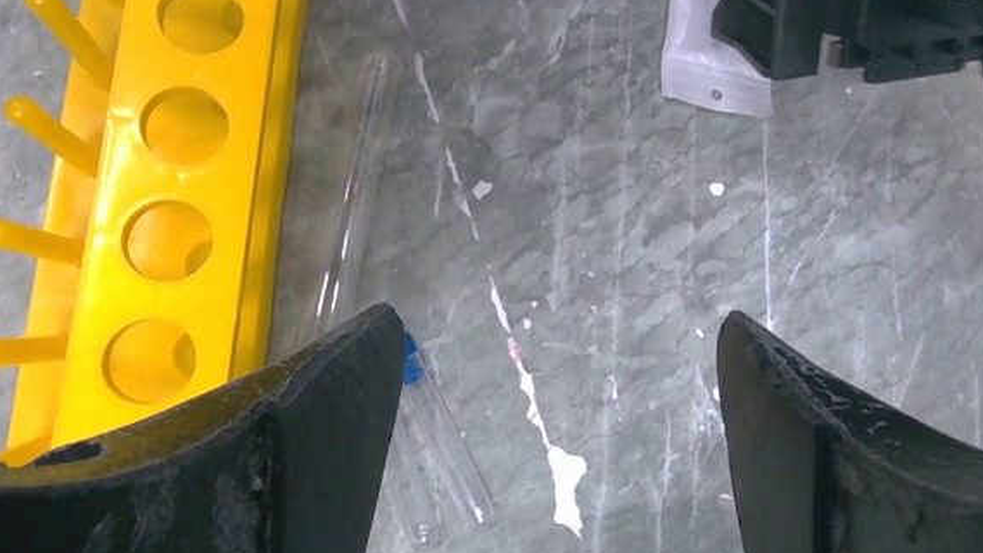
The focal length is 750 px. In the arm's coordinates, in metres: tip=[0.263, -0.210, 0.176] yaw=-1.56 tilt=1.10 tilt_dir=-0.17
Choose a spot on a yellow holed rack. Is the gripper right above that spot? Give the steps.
Yellow holed rack: pixel (151, 246)
Spot straight below the gripper: (438, 346)
Error right in the picture ≈ -0.090 m
Error up in the picture ≈ 0.023 m
Picture right, in the arm's axes = (cos(yaw), sin(yaw)) = (cos(-1.56), sin(-1.56)) = (0.011, -1.000)
Picture up, in the arm's axes = (-sin(yaw), cos(yaw)) = (1.000, 0.011)
Move = error right * picture right + error up * picture up = -0.090 * (0.011, -1.000) + 0.023 * (1.000, 0.011) = (0.022, 0.090) m
New position = tip + move = (0.263, -0.210) + (0.022, 0.090) = (0.285, -0.120) m
Distance to move = sqrt(0.022^2 + 0.090^2) = 0.093 m
Lined up (within 0.02 m)? 0.093 >= 0.02, so no
